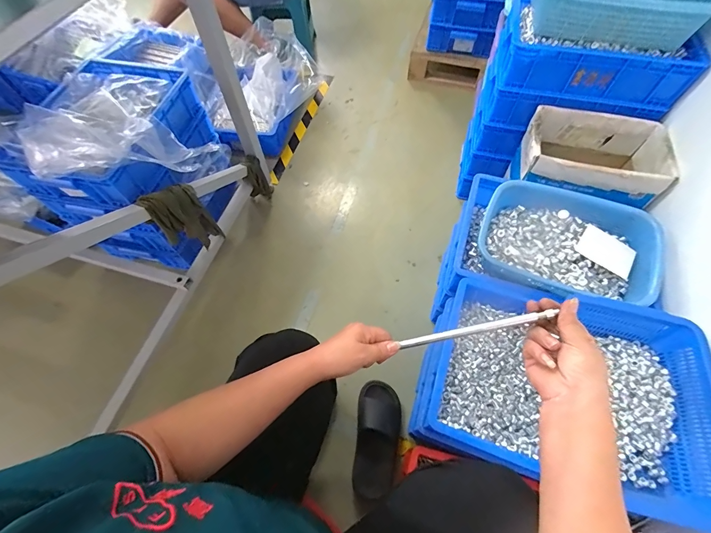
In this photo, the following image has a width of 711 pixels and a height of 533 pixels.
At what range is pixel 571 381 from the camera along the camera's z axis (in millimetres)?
354

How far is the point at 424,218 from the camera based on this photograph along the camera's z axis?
1.179 meters

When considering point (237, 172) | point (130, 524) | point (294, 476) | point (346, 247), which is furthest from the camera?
point (346, 247)

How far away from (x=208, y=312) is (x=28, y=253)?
544 mm

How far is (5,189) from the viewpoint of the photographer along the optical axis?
1091 millimetres

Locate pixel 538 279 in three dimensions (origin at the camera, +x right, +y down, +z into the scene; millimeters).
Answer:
(382, 26, 691)

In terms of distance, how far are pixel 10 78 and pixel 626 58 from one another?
2.105m

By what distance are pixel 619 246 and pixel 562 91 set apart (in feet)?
1.336

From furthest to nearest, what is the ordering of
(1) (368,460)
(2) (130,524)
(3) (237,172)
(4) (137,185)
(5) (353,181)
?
(5) (353,181)
(3) (237,172)
(4) (137,185)
(1) (368,460)
(2) (130,524)

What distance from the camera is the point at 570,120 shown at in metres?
0.855

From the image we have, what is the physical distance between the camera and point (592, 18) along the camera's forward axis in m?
0.721

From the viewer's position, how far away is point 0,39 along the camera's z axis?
365mm

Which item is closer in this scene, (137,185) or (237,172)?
(137,185)

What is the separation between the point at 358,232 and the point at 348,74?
0.870 m

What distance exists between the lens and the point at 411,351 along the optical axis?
904 millimetres

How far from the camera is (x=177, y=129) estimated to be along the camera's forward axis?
90.0cm

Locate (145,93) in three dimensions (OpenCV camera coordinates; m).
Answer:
(-0.567, -0.467, 0.893)

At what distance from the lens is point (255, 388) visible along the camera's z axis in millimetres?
404

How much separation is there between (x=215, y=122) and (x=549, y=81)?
3.745 ft

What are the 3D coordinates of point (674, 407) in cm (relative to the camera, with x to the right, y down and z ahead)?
(53.6, 23.8, 55.8)

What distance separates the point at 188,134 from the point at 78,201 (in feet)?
1.063

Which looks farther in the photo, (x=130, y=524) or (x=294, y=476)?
(x=294, y=476)

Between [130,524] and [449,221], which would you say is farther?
[449,221]
